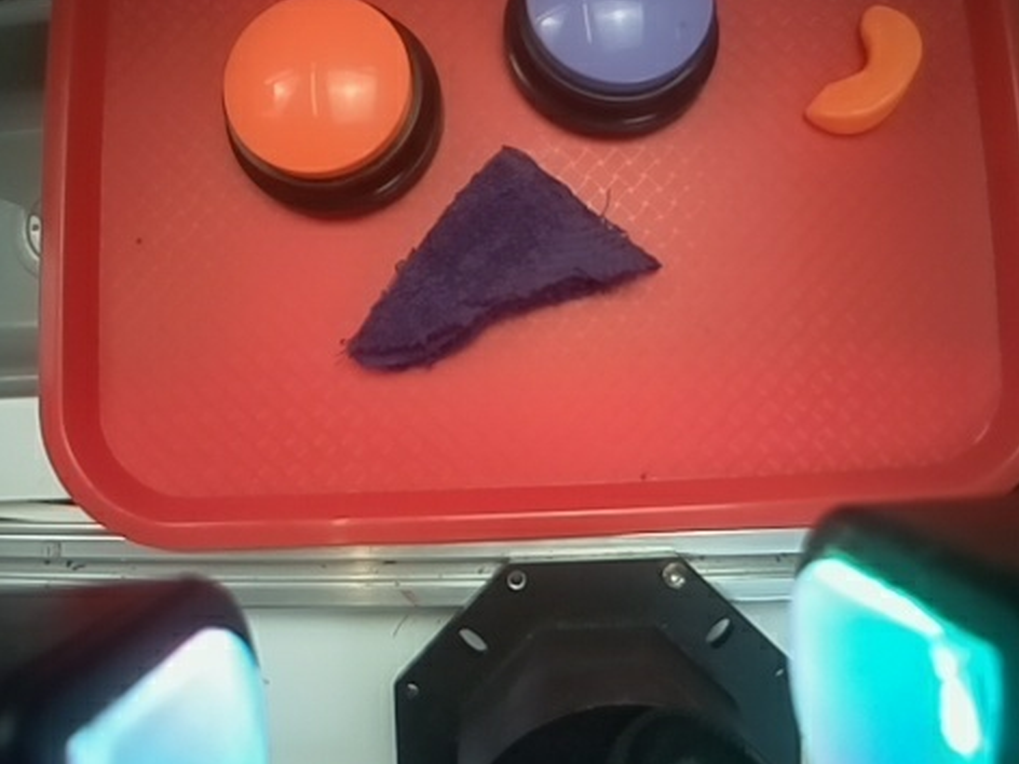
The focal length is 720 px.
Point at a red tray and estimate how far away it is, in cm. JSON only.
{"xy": [527, 506], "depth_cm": 27.4}
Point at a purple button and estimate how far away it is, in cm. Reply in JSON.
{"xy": [614, 11], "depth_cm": 26.0}
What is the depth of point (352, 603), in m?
0.278
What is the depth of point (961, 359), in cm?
29.1
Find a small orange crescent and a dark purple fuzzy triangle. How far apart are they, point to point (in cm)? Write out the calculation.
Small orange crescent: at (868, 74), depth: about 28.5 cm
Dark purple fuzzy triangle: at (493, 260), depth: about 26.7 cm
Gap in the image plane: about 17.2 cm
Depth gap = 28.5 - 26.7 = 1.8 cm
Total distance = sqrt(gap in the image plane^2 + depth gap^2) = sqrt(17.2^2 + 1.8^2) = 17.3 cm
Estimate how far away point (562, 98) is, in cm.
27.7
